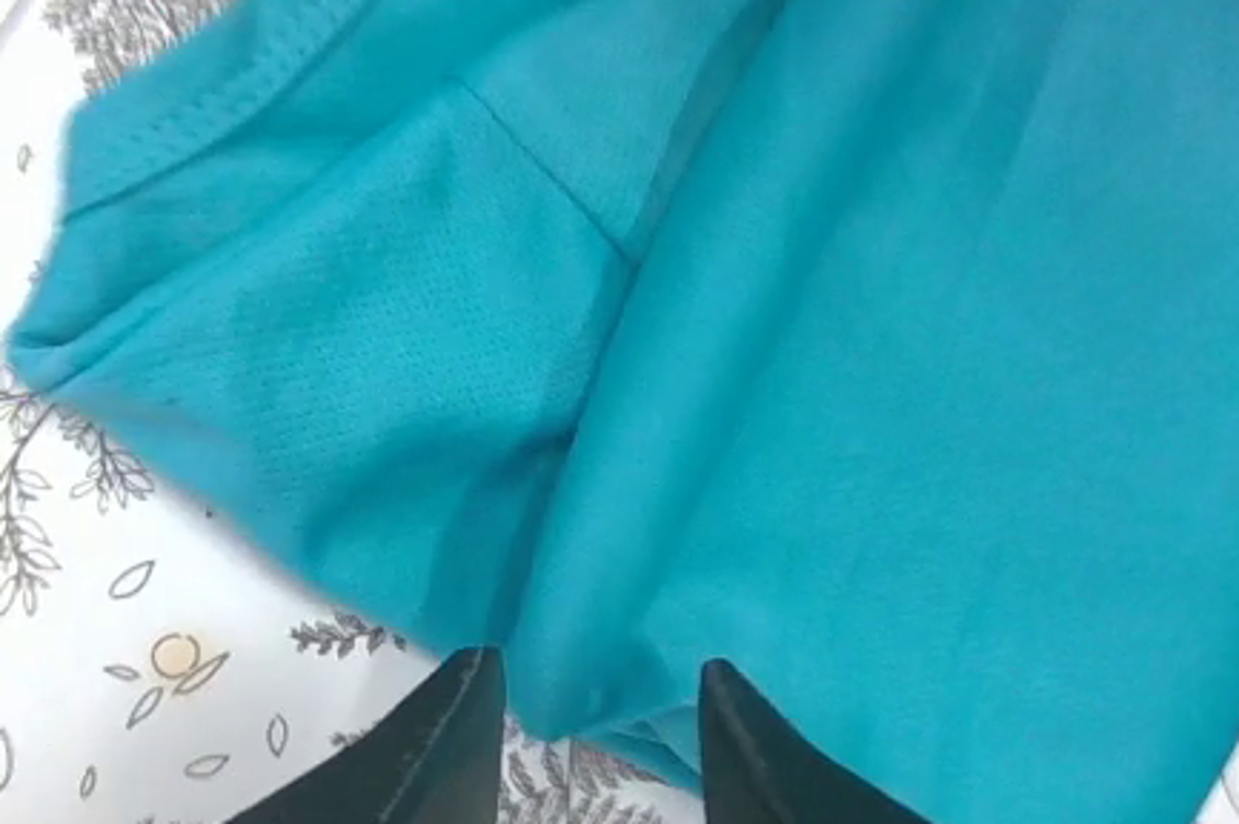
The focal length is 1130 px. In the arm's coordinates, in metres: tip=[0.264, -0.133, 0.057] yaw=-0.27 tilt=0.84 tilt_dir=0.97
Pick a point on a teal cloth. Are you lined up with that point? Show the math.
Teal cloth: pixel (899, 278)
Spot straight below the gripper: (557, 659)
Gap right in the picture ≈ 0.066 m
Gap up in the picture ≈ 0.060 m
Picture right, in the arm's axes = (cos(yaw), sin(yaw)) = (cos(-0.27), sin(-0.27)) = (0.964, -0.267)
Picture up, in the arm's axes = (-sin(yaw), cos(yaw)) = (0.267, 0.964)
Move = gap right × picture right + gap up × picture up = 0.066 × (0.964, -0.267) + 0.060 × (0.267, 0.964) = (0.080, 0.040) m
New position = tip + move = (0.264, -0.133) + (0.080, 0.040) = (0.344, -0.093) m
Distance to move = √(0.080² + 0.040²) = 0.089 m
Lined up (within 0.02 m)? 0.089 ≥ 0.02, so no
